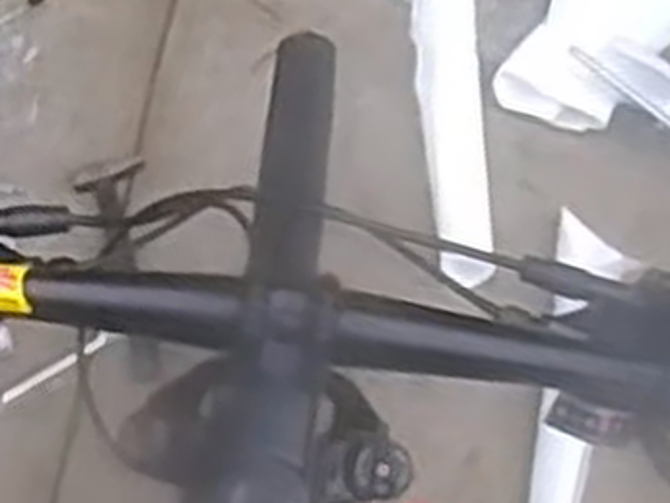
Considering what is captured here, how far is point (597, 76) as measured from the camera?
185.6 centimetres

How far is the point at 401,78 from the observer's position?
1.91 metres

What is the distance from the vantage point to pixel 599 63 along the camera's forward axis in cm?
185.5

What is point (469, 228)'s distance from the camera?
5.789 ft

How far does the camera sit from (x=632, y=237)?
187.5cm

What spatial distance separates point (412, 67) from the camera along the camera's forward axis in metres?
1.90

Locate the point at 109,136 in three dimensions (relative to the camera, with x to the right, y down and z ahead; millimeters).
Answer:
(-276, -141, 1846)

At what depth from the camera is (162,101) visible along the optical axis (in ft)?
6.14

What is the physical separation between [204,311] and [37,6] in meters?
1.34

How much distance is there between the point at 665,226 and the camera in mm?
1860

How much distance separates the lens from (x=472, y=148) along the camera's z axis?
71.34 inches

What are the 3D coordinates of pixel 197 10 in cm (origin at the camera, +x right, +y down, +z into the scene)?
(-17.5, -30.6, 191.6)

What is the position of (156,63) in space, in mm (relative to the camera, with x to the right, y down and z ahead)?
(-224, -236, 1886)

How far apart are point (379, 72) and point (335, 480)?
116.3 centimetres
